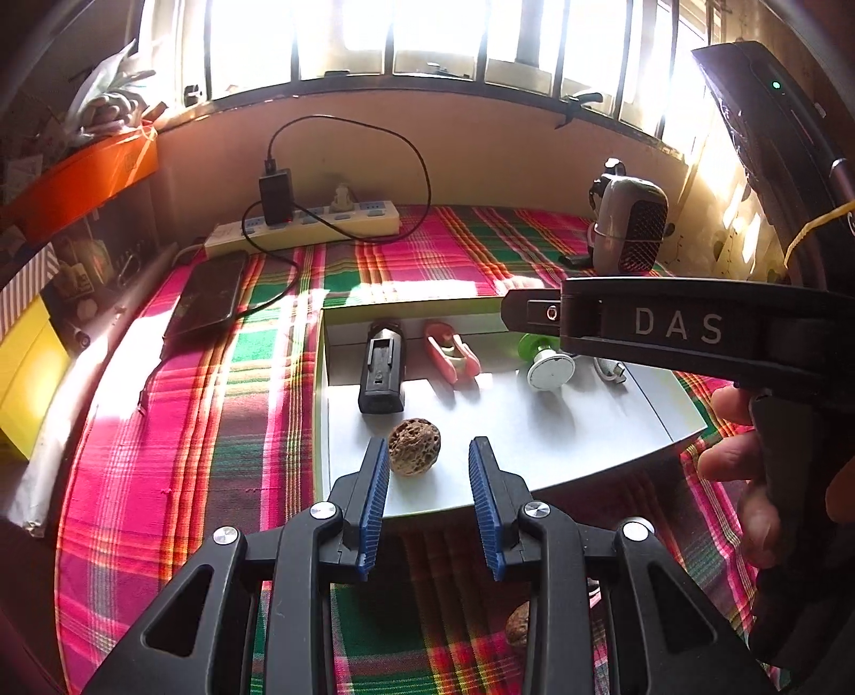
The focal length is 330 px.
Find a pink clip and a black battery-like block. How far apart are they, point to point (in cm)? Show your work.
Pink clip: pixel (449, 353), depth ~ 22.5 cm
Black battery-like block: pixel (381, 379), depth ~ 19.4 cm
Gap in the image plane ~ 4.6 cm
Depth gap = 22.5 - 19.4 = 3.1 cm
Straight-line distance = sqrt(gap in the image plane**2 + depth gap**2) = sqrt(4.6**2 + 3.1**2) = 5.5 cm
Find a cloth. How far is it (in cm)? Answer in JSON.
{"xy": [220, 447], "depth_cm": 17.4}
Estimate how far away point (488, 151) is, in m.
0.45
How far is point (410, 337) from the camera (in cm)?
24.7
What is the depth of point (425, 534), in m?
0.15
